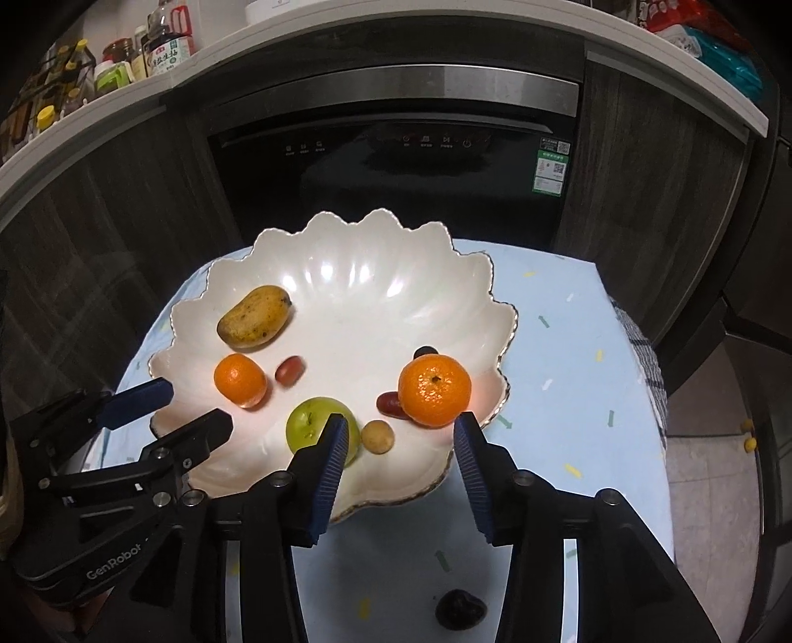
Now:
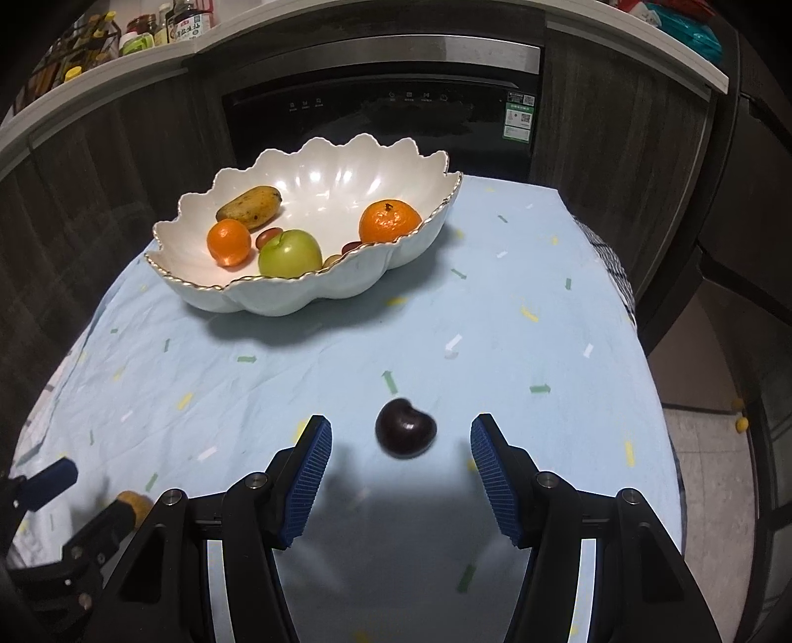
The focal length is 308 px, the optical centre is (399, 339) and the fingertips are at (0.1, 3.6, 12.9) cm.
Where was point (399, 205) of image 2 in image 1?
[447, 369]
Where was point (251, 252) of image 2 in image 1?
[268, 388]
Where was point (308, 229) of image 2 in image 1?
[331, 366]
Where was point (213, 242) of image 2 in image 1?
[222, 384]
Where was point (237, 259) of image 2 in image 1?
[254, 402]
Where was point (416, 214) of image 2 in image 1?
[467, 381]
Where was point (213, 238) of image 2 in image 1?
[222, 380]
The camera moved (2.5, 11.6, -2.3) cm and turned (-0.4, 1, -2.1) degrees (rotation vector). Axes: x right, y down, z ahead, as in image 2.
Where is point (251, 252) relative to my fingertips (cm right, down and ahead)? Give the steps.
Match in image 1: (268, 388)
Lens distortion: too large to triangulate
Depth ≈ 26.3 cm
Right of the camera ≈ -14.3 cm
Down from the camera ≈ -8.5 cm
From the fingertips = (right, down, depth) − fingertips = (-14.3, -8.5, 26.3) − (0.1, 3.6, 12.9) = (-14.4, -12.1, 13.4) cm
Between the fingers? no
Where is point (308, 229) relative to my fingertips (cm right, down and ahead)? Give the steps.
Match in image 1: (331, 366)
Lens distortion: too large to triangulate
Depth ≈ 28.4 cm
Right of the camera ≈ -9.1 cm
Down from the camera ≈ -11.0 cm
From the fingertips = (right, down, depth) − fingertips = (-9.1, -11.0, 28.4) − (0.1, 3.6, 12.9) = (-9.2, -14.6, 15.5) cm
Between the fingers? no
